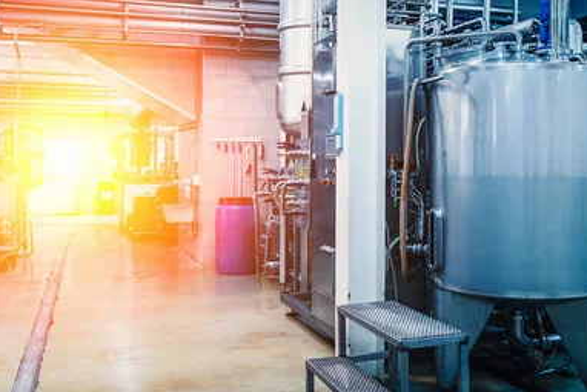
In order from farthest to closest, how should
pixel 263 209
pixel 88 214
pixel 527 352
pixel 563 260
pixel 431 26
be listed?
1. pixel 88 214
2. pixel 263 209
3. pixel 431 26
4. pixel 527 352
5. pixel 563 260

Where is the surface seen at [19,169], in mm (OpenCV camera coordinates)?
(-3344, -320, 7508)

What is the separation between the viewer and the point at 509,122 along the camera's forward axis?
3.19 meters

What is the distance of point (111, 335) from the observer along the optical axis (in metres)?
4.57

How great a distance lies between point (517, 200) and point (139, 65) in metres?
5.94

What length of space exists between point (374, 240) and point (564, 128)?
115 centimetres

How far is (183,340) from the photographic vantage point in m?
4.46

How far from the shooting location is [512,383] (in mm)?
3681

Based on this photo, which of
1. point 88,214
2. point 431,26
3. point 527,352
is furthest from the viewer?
point 88,214

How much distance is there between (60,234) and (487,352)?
895cm

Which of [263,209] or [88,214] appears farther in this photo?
[88,214]

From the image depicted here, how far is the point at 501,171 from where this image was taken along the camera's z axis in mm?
3211

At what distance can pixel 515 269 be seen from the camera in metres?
3.19

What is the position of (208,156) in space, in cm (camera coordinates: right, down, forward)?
(-106, -50, 766)

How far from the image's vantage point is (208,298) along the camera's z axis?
19.0ft

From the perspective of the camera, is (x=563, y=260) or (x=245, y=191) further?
(x=245, y=191)

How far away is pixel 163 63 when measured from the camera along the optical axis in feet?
26.5

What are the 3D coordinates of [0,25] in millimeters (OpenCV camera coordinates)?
(-2953, -1721, 6183)

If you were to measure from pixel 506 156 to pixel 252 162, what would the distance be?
487 cm

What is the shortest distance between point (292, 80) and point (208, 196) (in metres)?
2.44

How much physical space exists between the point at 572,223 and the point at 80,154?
16.6 m

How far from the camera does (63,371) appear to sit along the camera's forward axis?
379 cm

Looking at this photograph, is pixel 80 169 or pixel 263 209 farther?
pixel 80 169
